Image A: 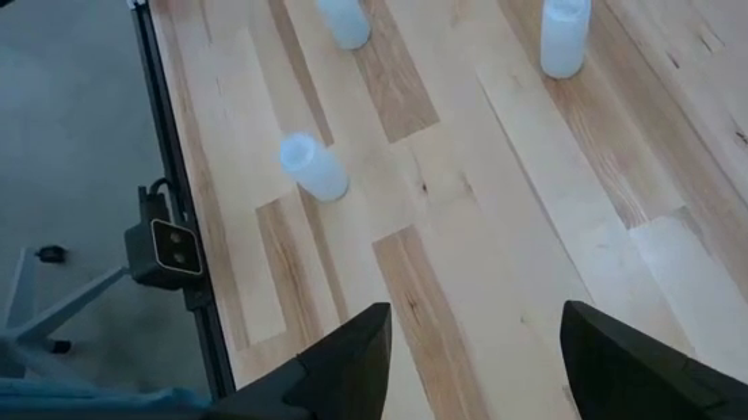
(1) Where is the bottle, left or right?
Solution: right
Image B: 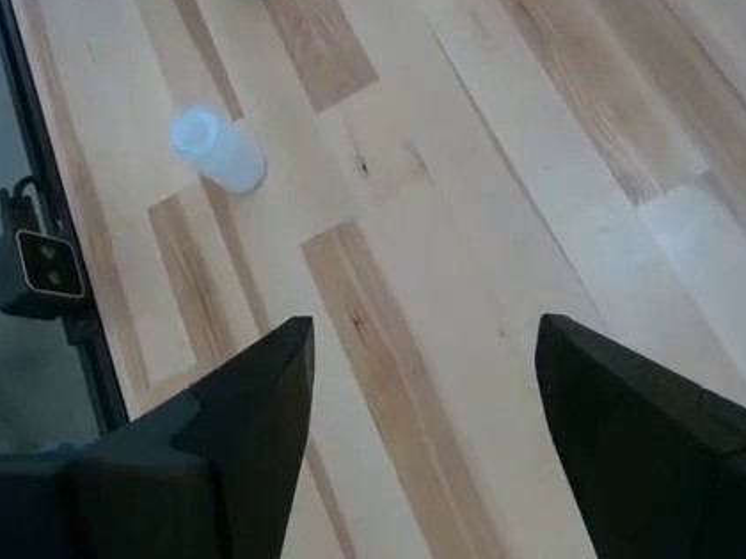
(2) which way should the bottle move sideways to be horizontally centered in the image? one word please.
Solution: right
